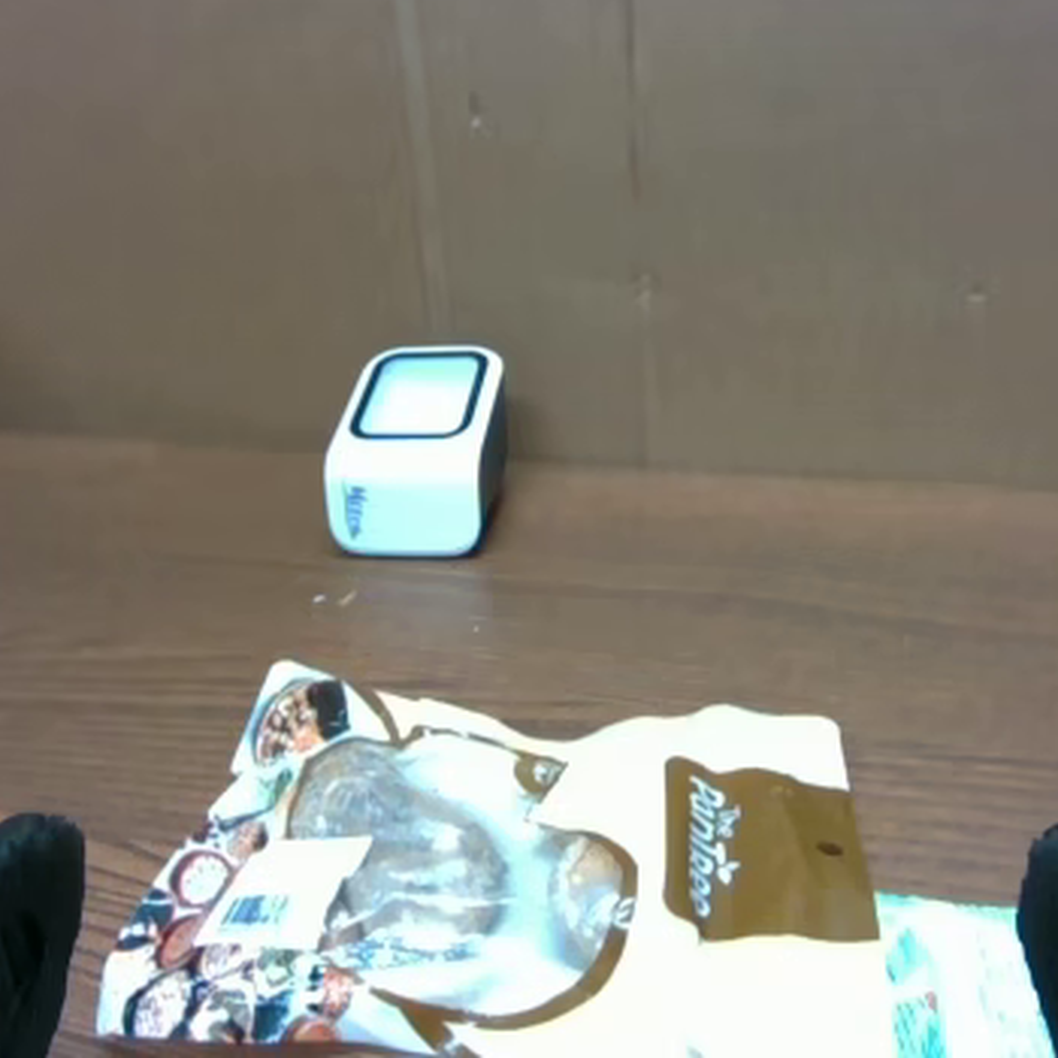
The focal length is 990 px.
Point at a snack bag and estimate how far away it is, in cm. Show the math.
Location: (454, 887)
Endpoints: (182, 848), (870, 883)
Span in the image = √((870 - 182)² + (883 - 848)²) = 689 px
Physical span ≈ 22.2 cm
Distance from the camera = focal length × physical span / span in the image = 990 × 22.2 / 689 = 31.9 cm
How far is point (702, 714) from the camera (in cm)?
37.3
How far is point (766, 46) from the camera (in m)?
0.531
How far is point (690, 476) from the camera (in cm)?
63.7
